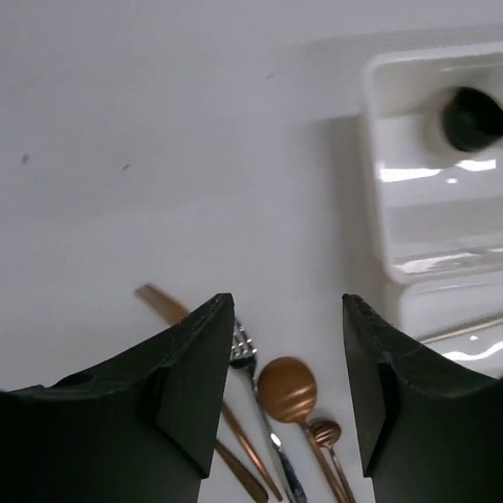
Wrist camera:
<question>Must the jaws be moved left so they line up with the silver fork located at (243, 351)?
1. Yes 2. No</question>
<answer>1</answer>
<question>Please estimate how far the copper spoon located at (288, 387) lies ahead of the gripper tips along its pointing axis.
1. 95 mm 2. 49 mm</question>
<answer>2</answer>
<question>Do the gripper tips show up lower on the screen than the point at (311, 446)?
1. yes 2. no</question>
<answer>2</answer>
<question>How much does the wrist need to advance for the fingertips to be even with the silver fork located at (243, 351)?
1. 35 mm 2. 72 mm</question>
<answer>2</answer>
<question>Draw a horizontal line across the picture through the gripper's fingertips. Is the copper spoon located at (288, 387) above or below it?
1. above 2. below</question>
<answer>2</answer>
